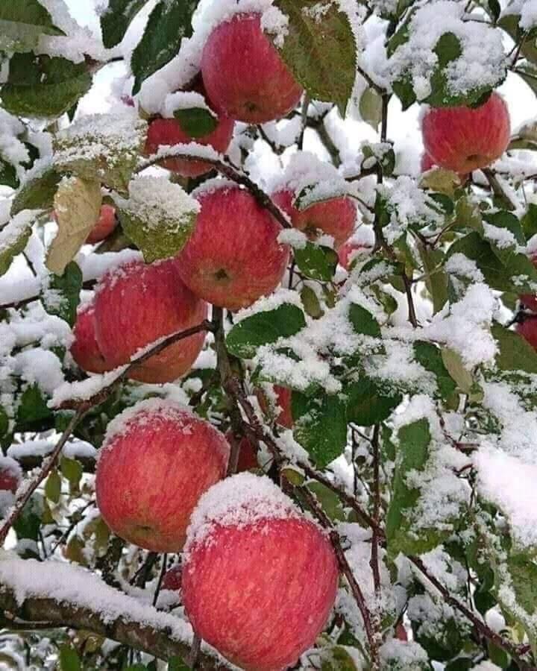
How long is the green leaf at pixel (405, 493) physically? Tell me briefly.
About 7.1 centimetres, I think.

What is the distance between the camera and the green leaf at pixel (405, 493)? Tell me briefly.
Roughly 67.5 centimetres.

How far off is the leaf with snow at pixel (72, 220) from whoever took this picture? Tell me briefly.
Somewhere near 64.8 centimetres.

What's the as-the-crow-flies distance from the leaf with snow at pixel (72, 220) to the green leaf at pixel (405, 493)? Tell me briefly.
About 23.1 centimetres, straight-line.

